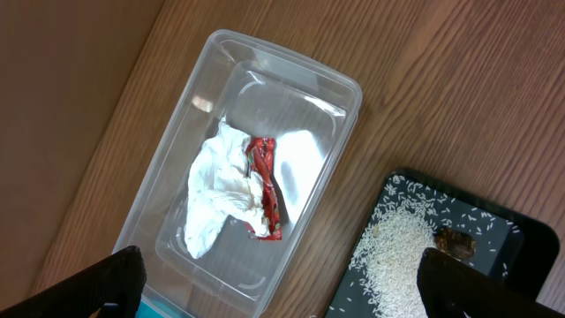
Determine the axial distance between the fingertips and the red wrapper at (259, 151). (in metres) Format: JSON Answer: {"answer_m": 0.285}
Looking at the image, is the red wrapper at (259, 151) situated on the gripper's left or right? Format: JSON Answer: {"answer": "left"}
